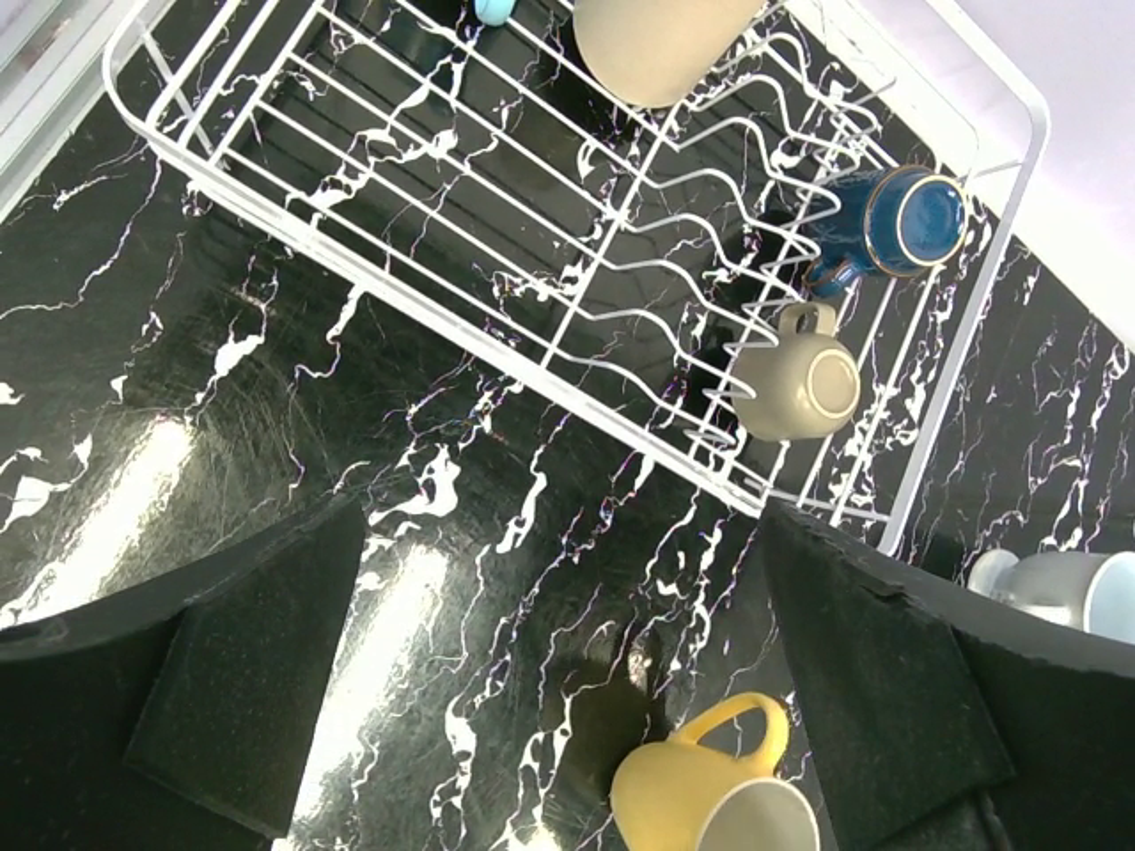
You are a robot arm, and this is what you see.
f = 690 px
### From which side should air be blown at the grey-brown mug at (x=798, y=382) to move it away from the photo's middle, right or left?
left

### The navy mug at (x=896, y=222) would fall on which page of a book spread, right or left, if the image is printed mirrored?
left

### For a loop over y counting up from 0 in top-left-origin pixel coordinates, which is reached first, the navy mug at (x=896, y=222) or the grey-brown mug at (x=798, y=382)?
the navy mug

